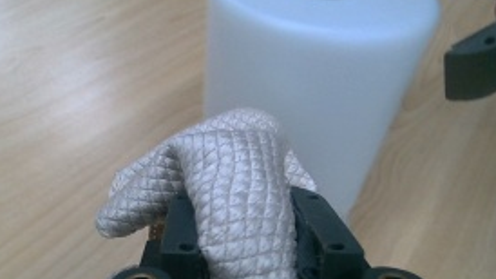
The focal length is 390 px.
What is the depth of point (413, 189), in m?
0.243
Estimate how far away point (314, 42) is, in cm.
12.3
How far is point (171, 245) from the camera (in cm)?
7.9
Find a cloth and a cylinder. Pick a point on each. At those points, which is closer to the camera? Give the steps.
Cloth: at (247, 216), depth ≈ 8.1 cm
Cylinder: at (319, 80), depth ≈ 13.0 cm
Depths: 8.1 < 13.0
Closer to the camera: cloth
